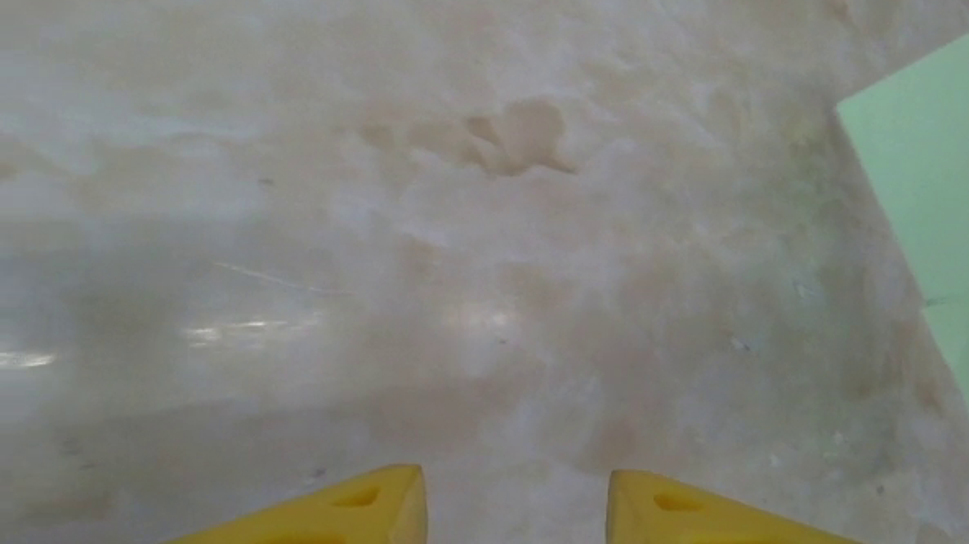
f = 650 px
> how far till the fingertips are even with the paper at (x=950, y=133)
Estimated 19 cm.
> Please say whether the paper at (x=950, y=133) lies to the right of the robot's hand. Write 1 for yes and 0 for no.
1
